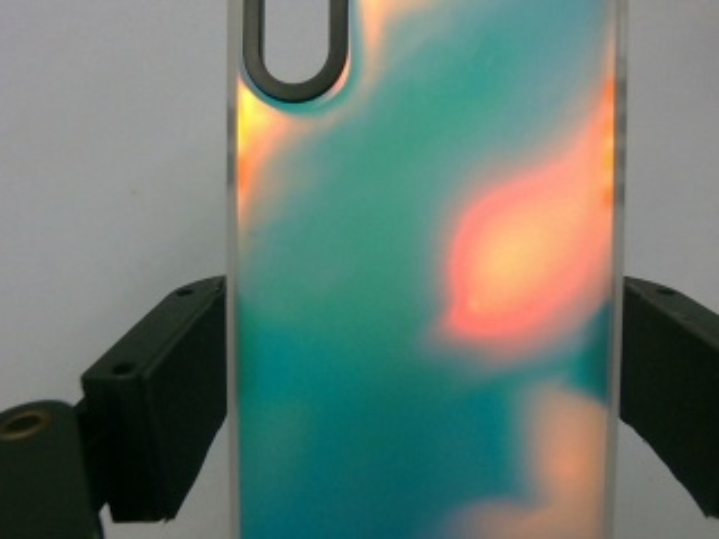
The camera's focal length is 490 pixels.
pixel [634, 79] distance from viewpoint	21.0 centimeters
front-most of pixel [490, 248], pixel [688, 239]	Pixel [490, 248]
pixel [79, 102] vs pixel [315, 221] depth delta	14.9 centimeters
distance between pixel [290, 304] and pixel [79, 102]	20.5 centimeters
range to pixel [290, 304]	7.7 centimeters
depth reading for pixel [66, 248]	19.1 centimeters
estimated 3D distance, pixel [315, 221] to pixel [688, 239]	16.3 centimeters
